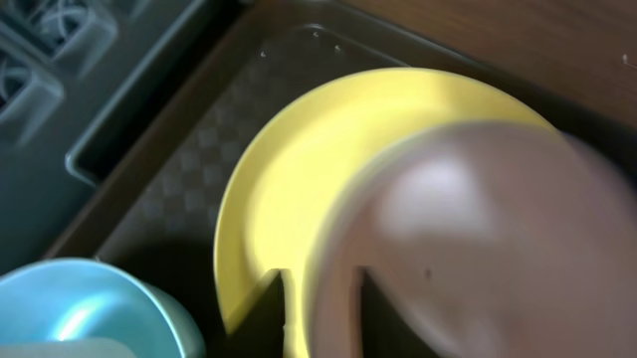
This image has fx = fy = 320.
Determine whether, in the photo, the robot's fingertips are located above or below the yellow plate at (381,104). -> below
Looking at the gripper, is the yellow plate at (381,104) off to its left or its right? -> right
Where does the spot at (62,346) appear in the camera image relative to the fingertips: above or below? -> below
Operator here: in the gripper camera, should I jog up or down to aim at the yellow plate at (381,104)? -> up
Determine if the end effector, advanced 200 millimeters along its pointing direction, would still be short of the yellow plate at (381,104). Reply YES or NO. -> NO
